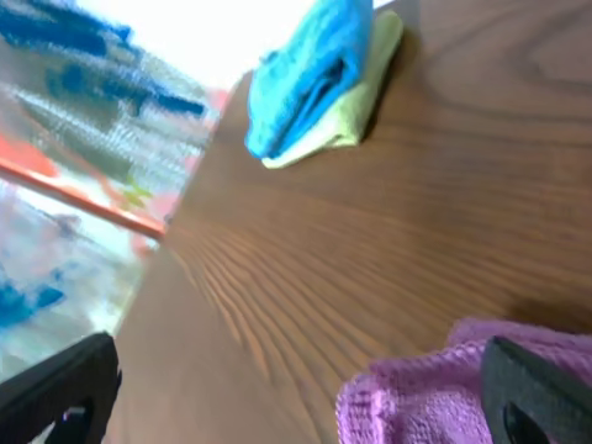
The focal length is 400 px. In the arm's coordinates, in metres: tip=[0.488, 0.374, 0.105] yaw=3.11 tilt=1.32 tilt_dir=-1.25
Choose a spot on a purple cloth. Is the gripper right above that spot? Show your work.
Purple cloth: at (410, 402)
Going straight down, the gripper lands at: (468, 415)
Error right in the picture ≈ -0.015 m
Error up in the picture ≈ 0.007 m
Picture right, in the arm's axes = (cos(yaw), sin(yaw)) = (cos(3.11), sin(3.11)) = (-1.000, 0.032)
Picture up, in the arm's axes = (-sin(yaw), cos(yaw)) = (-0.032, -1.000)
Move = error right × picture right + error up × picture up = -0.015 × (-1.000, 0.032) + 0.007 × (-0.032, -1.000) = (0.015, -0.007) m
Target = tip + move = (0.488, 0.374) + (0.015, -0.007) = (0.503, 0.367) m
Length of the move = √(0.015² + (-0.007)²) = 0.017 m
Lined up (within 0.02 m)? 0.017 < 0.02, so yes
